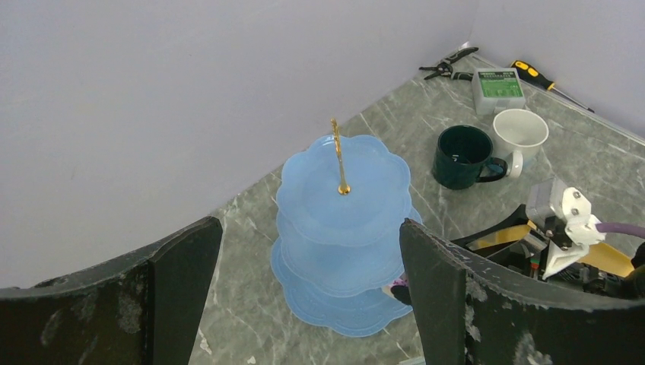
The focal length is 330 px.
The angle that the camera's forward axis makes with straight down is 35°.
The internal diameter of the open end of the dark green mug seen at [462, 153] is 8.2 centimeters.
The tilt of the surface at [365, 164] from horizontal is 10°.
